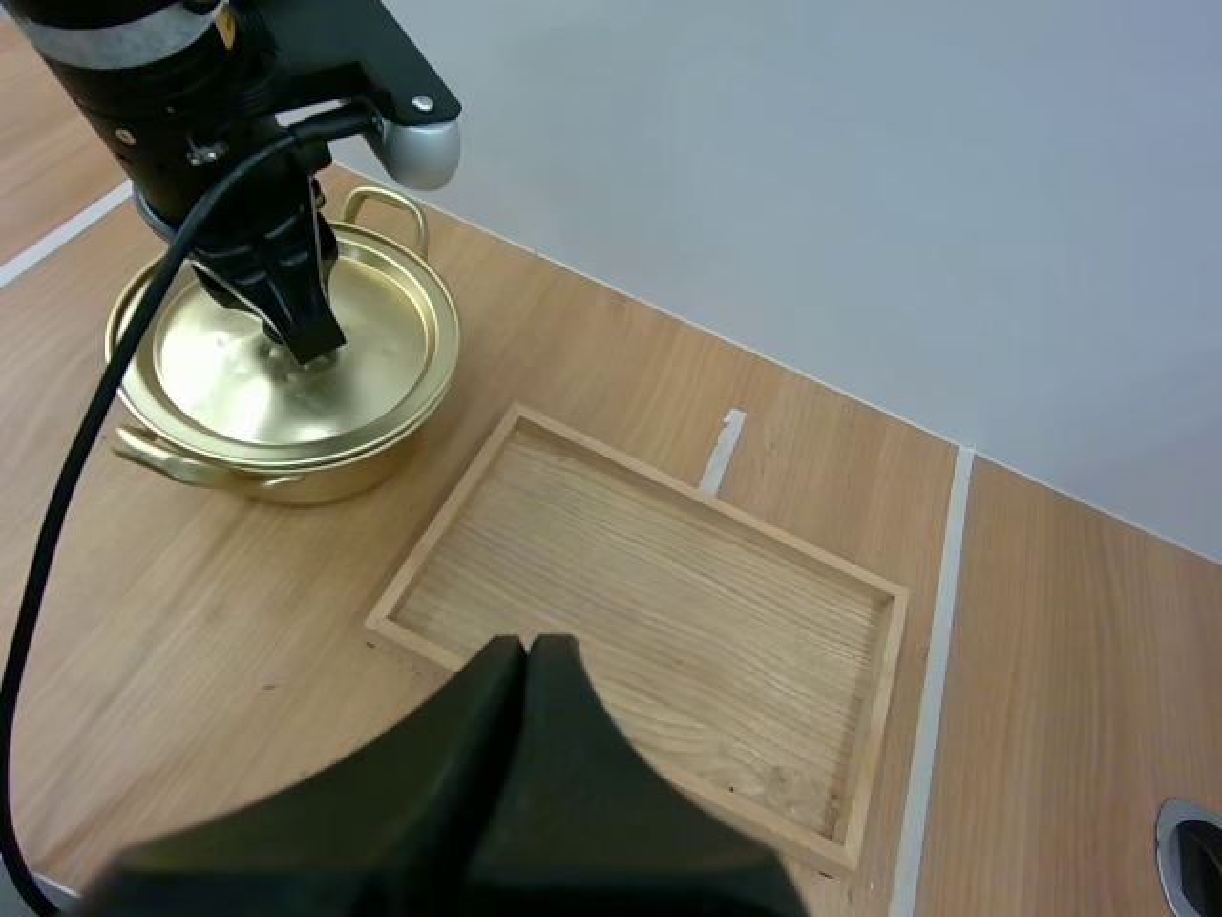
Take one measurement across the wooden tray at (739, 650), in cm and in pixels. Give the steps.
True size ≈ 26.0 cm
Opposite edges: (444, 506), (881, 741)
Apparent size = √((881 − 444)² + (741 − 506)²) = 496 px
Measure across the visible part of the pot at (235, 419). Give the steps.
True size ≈ 18.0 cm
Opposite edges: (113, 452), (450, 298)
Apparent size = √((450 − 113)² + (452 − 298)²) = 371 px
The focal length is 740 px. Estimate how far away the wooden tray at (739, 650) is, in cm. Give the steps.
Distance = focal length × true size ÷ apparent size = 740 × 26.0 ÷ 496 = 38.8 cm
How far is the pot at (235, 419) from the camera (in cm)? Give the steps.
Distance = focal length × true size ÷ apparent size = 740 × 18.0 ÷ 371 = 35.9 cm
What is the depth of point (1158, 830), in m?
0.408
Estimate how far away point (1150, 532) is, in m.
0.525
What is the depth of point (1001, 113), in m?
0.353
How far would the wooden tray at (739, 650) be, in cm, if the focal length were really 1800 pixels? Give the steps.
Distance = focal length × true size ÷ apparent size = 1800 × 26.0 ÷ 496 = 94.4 cm
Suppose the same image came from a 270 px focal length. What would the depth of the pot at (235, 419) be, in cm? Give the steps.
Distance = focal length × true size ÷ apparent size = 270 × 18.0 ÷ 371 = 13.1 cm
